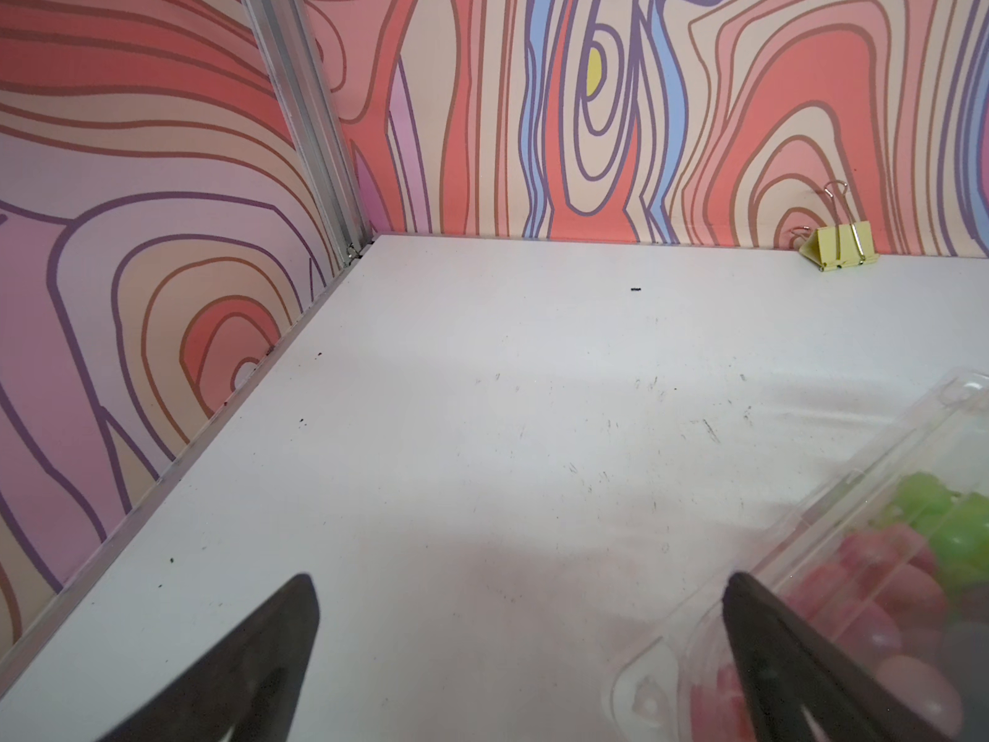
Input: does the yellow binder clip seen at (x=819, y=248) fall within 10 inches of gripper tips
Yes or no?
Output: no
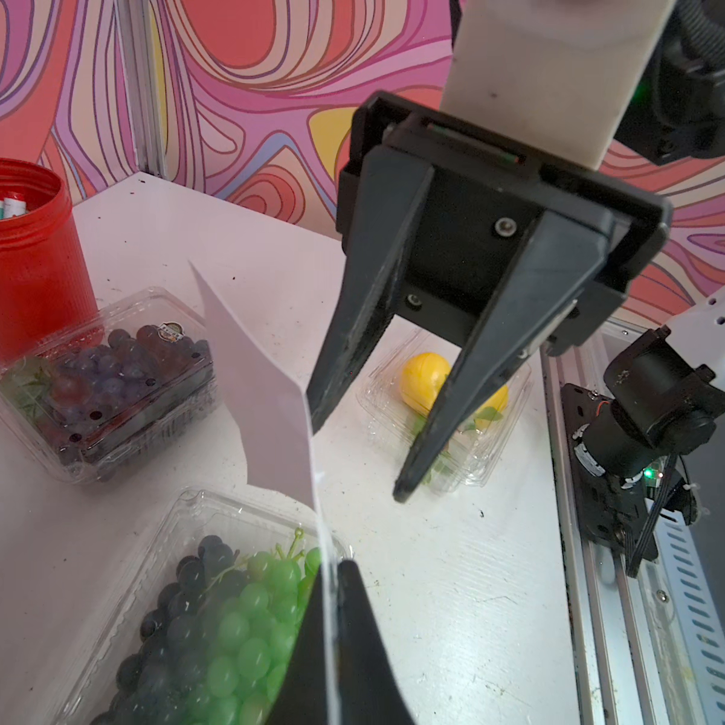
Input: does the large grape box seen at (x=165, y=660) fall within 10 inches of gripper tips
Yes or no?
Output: yes
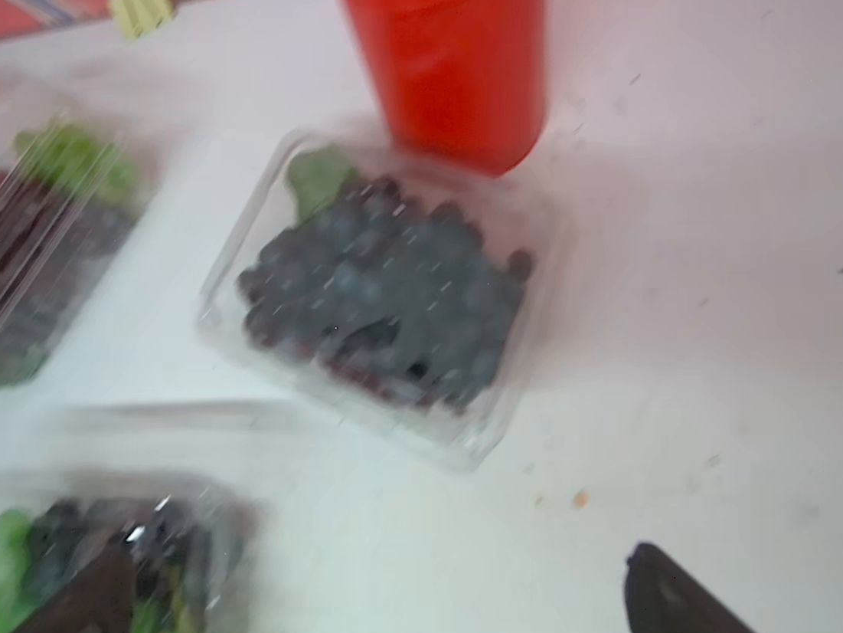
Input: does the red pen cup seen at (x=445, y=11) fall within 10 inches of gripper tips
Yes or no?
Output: yes
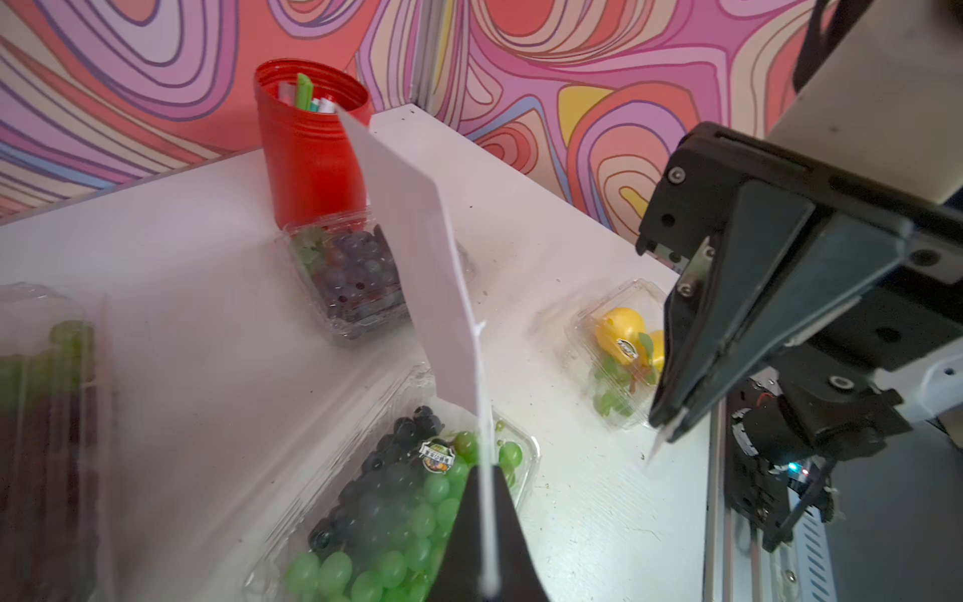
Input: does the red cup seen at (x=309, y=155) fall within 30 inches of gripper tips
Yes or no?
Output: yes
